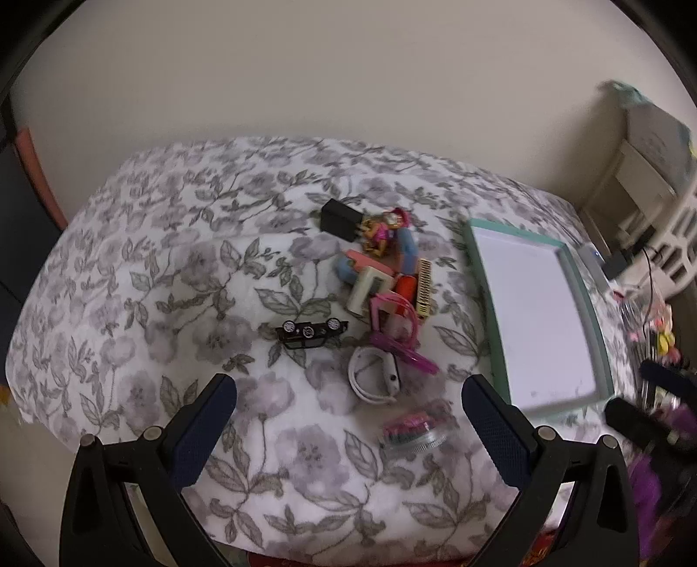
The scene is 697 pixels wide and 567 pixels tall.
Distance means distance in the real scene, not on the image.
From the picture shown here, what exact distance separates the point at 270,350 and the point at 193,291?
0.131m

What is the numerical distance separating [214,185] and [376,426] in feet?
1.502

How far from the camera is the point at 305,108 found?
46.7 cm

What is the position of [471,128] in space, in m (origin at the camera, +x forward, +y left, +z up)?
(0.453, -0.272, 0.377)

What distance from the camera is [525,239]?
0.377m

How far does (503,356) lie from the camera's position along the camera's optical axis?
0.250 m

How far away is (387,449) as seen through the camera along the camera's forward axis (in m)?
0.189

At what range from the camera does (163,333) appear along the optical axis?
263mm

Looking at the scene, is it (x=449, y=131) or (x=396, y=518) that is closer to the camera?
(x=396, y=518)

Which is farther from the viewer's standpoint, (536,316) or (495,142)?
(495,142)

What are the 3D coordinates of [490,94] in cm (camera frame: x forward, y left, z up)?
(38.0, -30.1, 43.3)

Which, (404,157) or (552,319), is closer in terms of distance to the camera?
(552,319)

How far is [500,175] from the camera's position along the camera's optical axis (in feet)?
1.683

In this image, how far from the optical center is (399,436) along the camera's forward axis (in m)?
0.187

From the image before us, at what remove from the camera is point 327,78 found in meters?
0.409

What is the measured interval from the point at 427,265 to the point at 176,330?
1.032 ft

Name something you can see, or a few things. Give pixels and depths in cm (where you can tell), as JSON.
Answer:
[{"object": "shallow teal tray", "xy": [488, 305], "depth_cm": 29.5}, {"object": "white shelf", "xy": [644, 183]}, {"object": "purple clip", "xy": [405, 355], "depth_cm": 25.4}, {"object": "comb", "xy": [424, 288], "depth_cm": 30.1}, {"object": "black adapter", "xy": [340, 220], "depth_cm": 32.8}, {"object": "floral blanket", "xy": [183, 279], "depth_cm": 30.3}]

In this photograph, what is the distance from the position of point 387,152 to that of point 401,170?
73mm
